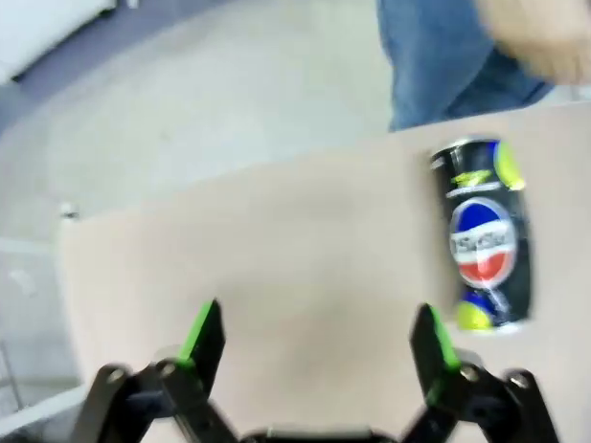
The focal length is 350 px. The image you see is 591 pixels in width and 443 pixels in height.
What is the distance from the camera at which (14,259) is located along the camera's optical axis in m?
1.467

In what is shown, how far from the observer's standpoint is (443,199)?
0.193 meters

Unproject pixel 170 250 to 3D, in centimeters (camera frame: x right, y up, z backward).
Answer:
(-9.9, -2.2, -26.2)

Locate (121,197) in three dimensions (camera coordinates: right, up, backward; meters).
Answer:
(-0.723, 0.102, -1.318)

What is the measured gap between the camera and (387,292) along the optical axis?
0.226 m

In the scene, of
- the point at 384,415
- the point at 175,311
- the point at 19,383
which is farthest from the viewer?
the point at 19,383

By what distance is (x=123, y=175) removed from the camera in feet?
4.340

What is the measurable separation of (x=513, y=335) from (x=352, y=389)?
0.402 ft

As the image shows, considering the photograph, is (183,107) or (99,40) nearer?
(183,107)

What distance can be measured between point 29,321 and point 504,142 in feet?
6.763

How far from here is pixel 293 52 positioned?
1.182 meters

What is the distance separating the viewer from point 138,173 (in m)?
1.301

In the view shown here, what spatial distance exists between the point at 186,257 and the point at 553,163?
291 mm

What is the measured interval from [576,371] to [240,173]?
0.308 meters

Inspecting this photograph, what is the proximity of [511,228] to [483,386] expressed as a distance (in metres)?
0.117

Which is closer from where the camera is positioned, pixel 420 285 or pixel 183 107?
pixel 420 285

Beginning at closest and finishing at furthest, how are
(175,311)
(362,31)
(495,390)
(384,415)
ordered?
(495,390), (384,415), (175,311), (362,31)

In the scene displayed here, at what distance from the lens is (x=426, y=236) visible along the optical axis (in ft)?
0.733

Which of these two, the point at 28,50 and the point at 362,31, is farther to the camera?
the point at 28,50

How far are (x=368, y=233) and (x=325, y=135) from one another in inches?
37.09

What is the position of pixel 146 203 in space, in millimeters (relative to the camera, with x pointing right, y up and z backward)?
(-124, 16, -271)

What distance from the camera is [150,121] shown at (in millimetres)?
1310

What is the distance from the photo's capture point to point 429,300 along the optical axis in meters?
0.219
